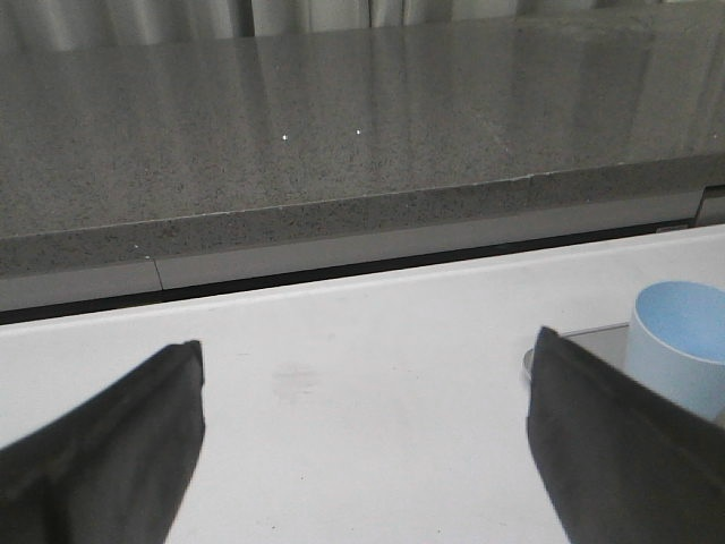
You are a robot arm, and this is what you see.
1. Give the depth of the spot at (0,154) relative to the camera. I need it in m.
Looks like 0.635 meters.
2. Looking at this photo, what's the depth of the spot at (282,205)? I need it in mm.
Estimated at 519 millimeters.
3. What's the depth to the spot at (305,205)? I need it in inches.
That's 20.5 inches.
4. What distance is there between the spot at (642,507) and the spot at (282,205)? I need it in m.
Estimated: 0.462 meters.
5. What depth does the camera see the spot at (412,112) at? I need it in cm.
70.2 centimeters or so.
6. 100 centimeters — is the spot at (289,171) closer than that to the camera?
Yes.
